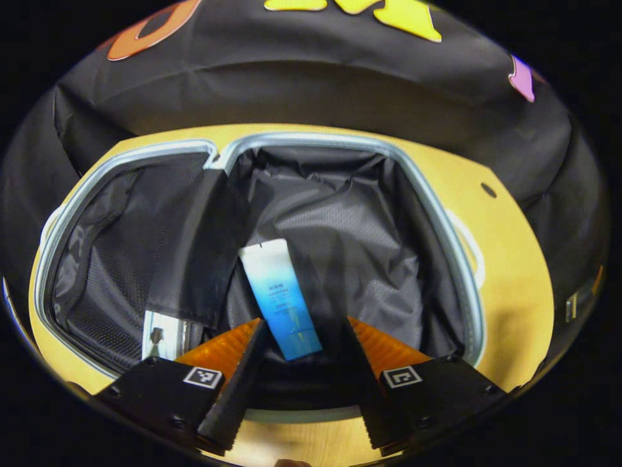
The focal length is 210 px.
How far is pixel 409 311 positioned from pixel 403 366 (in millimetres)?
103

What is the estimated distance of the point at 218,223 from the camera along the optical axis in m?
0.150

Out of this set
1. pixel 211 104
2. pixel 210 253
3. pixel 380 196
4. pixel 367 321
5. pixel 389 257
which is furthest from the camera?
pixel 211 104

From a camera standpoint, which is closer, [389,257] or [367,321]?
[367,321]

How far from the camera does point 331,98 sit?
1.035ft

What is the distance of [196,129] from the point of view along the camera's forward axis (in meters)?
0.345

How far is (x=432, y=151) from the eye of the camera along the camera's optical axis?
39.1cm

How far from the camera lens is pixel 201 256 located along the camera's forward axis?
12.4 cm

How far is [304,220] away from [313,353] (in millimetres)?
146

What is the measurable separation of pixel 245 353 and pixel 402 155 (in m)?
0.267

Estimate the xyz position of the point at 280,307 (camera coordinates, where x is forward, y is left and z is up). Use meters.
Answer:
(0.147, 0.023, -0.064)

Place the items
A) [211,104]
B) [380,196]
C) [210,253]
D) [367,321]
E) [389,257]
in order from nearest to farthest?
[210,253] < [367,321] < [389,257] < [380,196] < [211,104]

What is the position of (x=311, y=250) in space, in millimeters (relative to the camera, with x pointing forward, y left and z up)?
(196, -1, -18)

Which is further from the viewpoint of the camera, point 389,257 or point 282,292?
point 389,257

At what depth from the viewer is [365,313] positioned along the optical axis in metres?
0.162

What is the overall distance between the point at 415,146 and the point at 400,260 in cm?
35.7

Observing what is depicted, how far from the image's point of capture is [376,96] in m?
0.303

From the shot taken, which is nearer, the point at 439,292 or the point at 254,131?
the point at 439,292

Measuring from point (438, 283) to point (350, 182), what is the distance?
0.174 metres

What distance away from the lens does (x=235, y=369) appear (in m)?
0.070

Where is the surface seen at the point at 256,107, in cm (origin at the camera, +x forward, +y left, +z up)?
(32.8, 10.8, 28.5)

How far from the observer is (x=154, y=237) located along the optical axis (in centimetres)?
14.5

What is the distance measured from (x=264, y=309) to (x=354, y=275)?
8.7 centimetres
